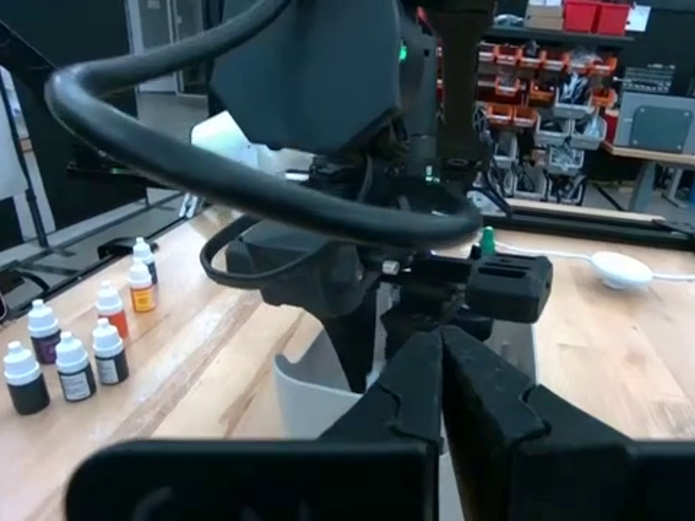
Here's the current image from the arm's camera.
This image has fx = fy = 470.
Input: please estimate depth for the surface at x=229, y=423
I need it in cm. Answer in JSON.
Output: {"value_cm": 32.0}
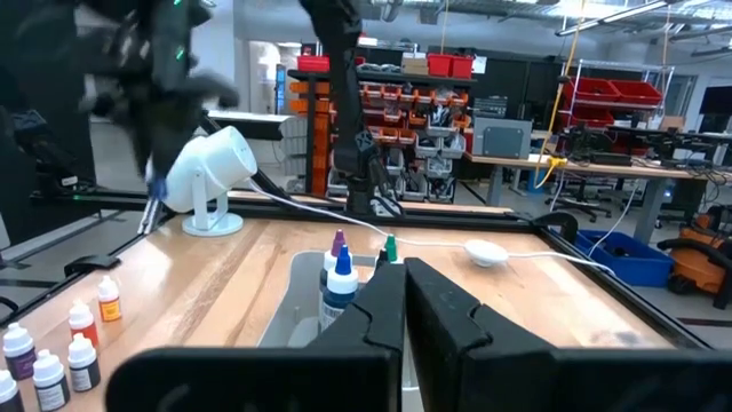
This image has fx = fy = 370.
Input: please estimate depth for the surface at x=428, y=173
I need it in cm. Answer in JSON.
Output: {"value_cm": 220.4}
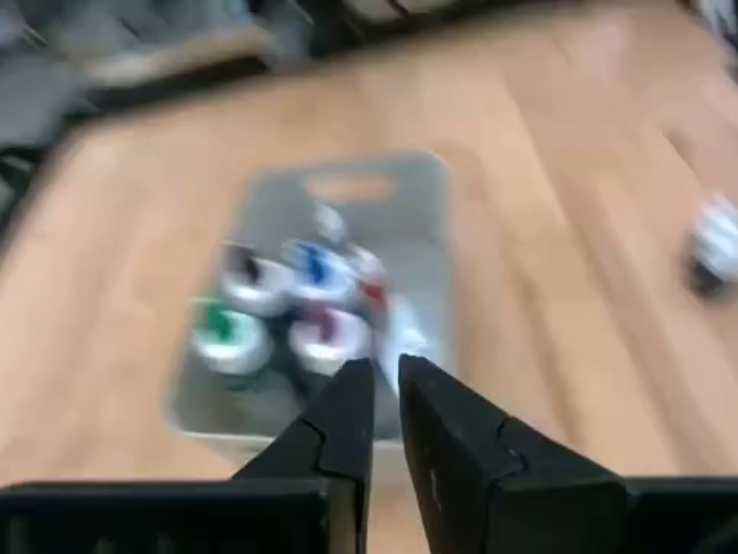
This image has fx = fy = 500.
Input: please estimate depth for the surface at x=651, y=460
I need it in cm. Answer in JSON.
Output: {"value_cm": 26.3}
